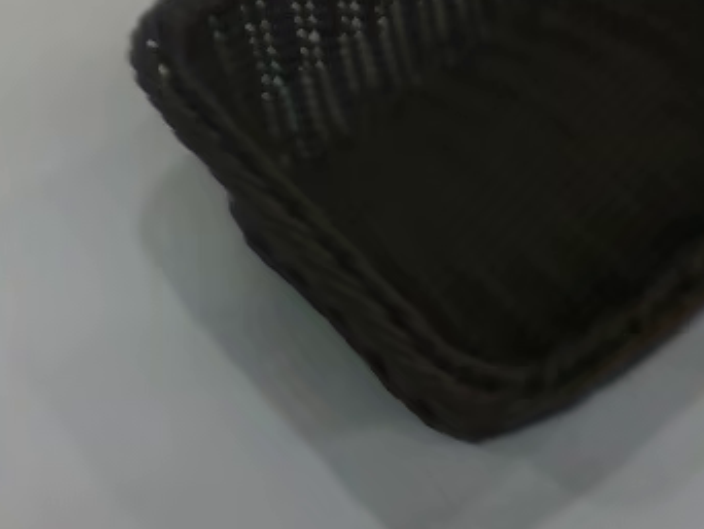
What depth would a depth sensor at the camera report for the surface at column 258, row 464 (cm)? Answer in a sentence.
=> From the viewpoint of this photo, the surface at column 258, row 464 is 44.3 cm away.
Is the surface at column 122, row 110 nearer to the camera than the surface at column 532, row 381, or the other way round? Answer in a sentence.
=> Looking at the surface at column 532, row 381 and the surface at column 122, row 110, what sits nearer the lens is the surface at column 532, row 381.
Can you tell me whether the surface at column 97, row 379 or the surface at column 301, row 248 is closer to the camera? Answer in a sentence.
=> Of the surface at column 97, row 379 and the surface at column 301, row 248, the one in front from the camera's view is the surface at column 301, row 248.
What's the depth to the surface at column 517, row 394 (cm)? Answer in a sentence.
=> Looking through the camera, the surface at column 517, row 394 is about 36.1 cm away.
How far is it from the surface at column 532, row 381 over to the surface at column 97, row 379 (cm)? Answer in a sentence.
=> The actual distance between the surface at column 532, row 381 and the surface at column 97, row 379 is close to 17.5 cm.
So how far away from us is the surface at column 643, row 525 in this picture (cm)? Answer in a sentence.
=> The camera depth at the surface at column 643, row 525 is 43.3 cm.
